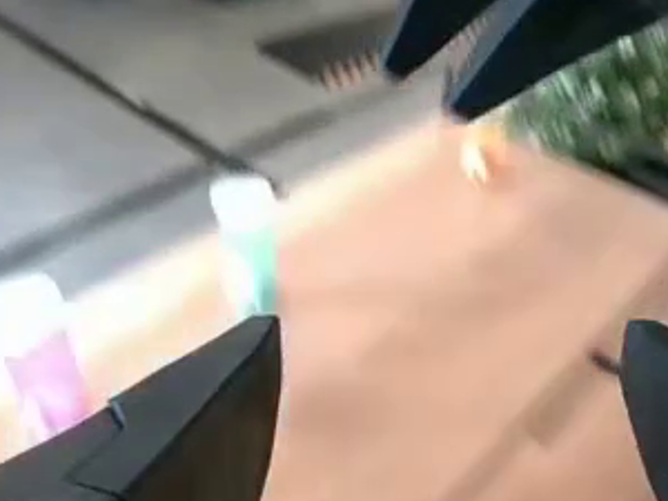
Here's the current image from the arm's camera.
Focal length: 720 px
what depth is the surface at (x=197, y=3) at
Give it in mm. That's 3502 mm.
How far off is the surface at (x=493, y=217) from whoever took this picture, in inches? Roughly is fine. 17 in, roughly.
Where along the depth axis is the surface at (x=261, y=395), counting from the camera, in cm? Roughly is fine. 9 cm from the camera.
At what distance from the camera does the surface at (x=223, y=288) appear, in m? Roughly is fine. Approximately 0.37 m.
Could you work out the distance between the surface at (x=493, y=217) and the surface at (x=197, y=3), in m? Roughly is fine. I'd say 3.38 m.
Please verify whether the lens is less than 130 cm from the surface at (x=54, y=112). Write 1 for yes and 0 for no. 0
